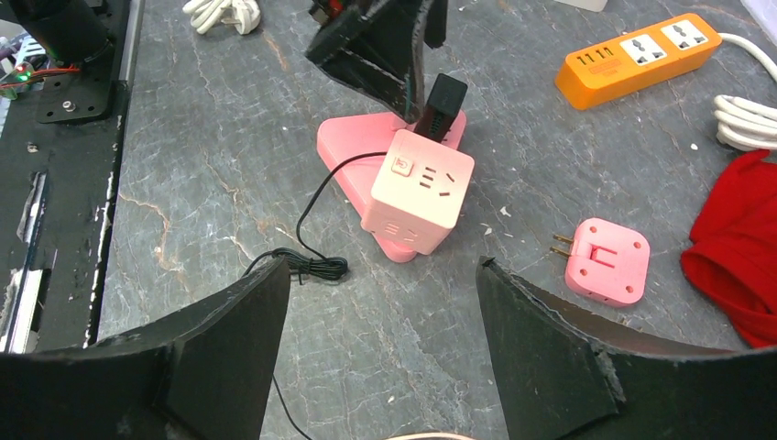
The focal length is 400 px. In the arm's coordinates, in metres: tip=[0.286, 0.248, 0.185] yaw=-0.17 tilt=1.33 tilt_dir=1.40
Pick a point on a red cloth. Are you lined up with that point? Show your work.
Red cloth: at (729, 261)
Going straight down, the gripper lands at: (381, 340)
Offset right in the picture: about 0.266 m
Offset up in the picture: about 0.053 m
Picture right, in the arm's axes = (cos(yaw), sin(yaw)) = (cos(-0.17), sin(-0.17)) = (0.986, -0.169)
Picture up, in the arm's axes = (-sin(yaw), cos(yaw)) = (0.169, 0.986)
Move = offset right * picture right + offset up * picture up = 0.266 * (0.986, -0.169) + 0.053 * (0.169, 0.986) = (0.271, 0.007) m
New position = tip + move = (0.286, 0.248) + (0.271, 0.007) = (0.557, 0.255) m
Distance to move = sqrt(0.271^2 + 0.007^2) = 0.271 m
Lined up (within 0.02 m)? 0.271 >= 0.02, so no
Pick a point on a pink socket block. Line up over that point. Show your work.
Pink socket block: at (421, 182)
Going straight down, the gripper lands at: (381, 340)
Offset right in the picture: about 0.026 m
Offset up in the picture: about 0.087 m
Picture right, in the arm's axes = (cos(yaw), sin(yaw)) = (cos(-0.17), sin(-0.17)) = (0.986, -0.169)
Picture up, in the arm's axes = (-sin(yaw), cos(yaw)) = (0.169, 0.986)
Move = offset right * picture right + offset up * picture up = 0.026 * (0.986, -0.169) + 0.087 * (0.169, 0.986) = (0.040, 0.081) m
New position = tip + move = (0.286, 0.248) + (0.040, 0.081) = (0.326, 0.329) m
Distance to move = sqrt(0.040^2 + 0.081^2) = 0.090 m
Lined up before the move (within 0.02 m)? 0.090 >= 0.02, so no
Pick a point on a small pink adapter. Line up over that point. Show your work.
Small pink adapter: at (607, 254)
Going straight down, the gripper lands at: (381, 340)
Offset right in the picture: about 0.182 m
Offset up in the picture: about 0.064 m
Picture right, in the arm's axes = (cos(yaw), sin(yaw)) = (cos(-0.17), sin(-0.17)) = (0.986, -0.169)
Picture up, in the arm's axes = (-sin(yaw), cos(yaw)) = (0.169, 0.986)
Move = offset right * picture right + offset up * picture up = 0.182 * (0.986, -0.169) + 0.064 * (0.169, 0.986) = (0.190, 0.032) m
New position = tip + move = (0.286, 0.248) + (0.190, 0.032) = (0.476, 0.280) m
Distance to move = sqrt(0.190^2 + 0.032^2) = 0.193 m
Lined up before the move (within 0.02 m)? 0.193 >= 0.02, so no
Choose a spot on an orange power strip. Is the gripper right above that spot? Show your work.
Orange power strip: at (654, 54)
Going straight down, the gripper lands at: (381, 340)
Offset right in the picture: about 0.269 m
Offset up in the picture: about 0.268 m
Picture right, in the arm's axes = (cos(yaw), sin(yaw)) = (cos(-0.17), sin(-0.17)) = (0.986, -0.169)
Picture up, in the arm's axes = (-sin(yaw), cos(yaw)) = (0.169, 0.986)
Move = offset right * picture right + offset up * picture up = 0.269 * (0.986, -0.169) + 0.268 * (0.169, 0.986) = (0.311, 0.219) m
New position = tip + move = (0.286, 0.248) + (0.311, 0.219) = (0.597, 0.467) m
Distance to move = sqrt(0.311^2 + 0.219^2) = 0.380 m
Lined up (within 0.02 m)? 0.380 >= 0.02, so no
